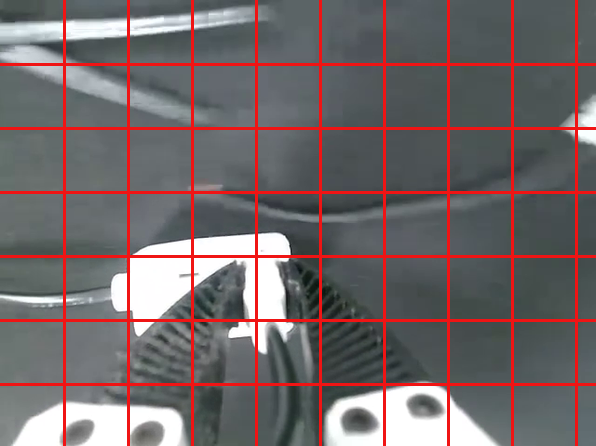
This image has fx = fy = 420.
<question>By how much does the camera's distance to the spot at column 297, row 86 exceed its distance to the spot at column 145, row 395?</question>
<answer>1.9 in</answer>
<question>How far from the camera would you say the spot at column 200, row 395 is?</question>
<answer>3.3 in</answer>
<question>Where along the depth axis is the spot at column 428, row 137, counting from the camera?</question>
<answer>5.4 in</answer>
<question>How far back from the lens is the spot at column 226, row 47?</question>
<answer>4.9 in</answer>
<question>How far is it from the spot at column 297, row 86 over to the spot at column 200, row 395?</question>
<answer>3.6 in</answer>
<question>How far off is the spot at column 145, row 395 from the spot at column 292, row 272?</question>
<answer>2.2 in</answer>
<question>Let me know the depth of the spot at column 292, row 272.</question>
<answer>5.0 in</answer>
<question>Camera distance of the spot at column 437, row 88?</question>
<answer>5.2 in</answer>
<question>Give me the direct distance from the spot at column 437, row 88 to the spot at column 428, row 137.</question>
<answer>0.6 in</answer>
